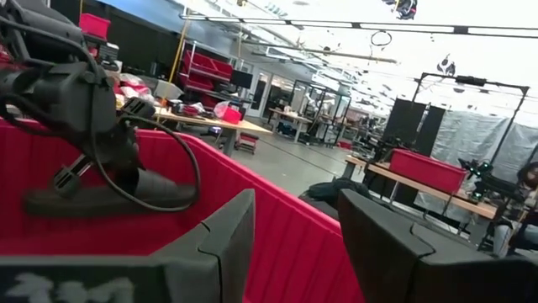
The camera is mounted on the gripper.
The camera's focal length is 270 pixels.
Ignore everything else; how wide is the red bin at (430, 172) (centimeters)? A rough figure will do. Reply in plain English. The breadth of the red bin at (430, 172) is about 24 cm.
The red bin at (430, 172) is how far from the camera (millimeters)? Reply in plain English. The red bin at (430, 172) appears at a camera distance of 2438 mm.
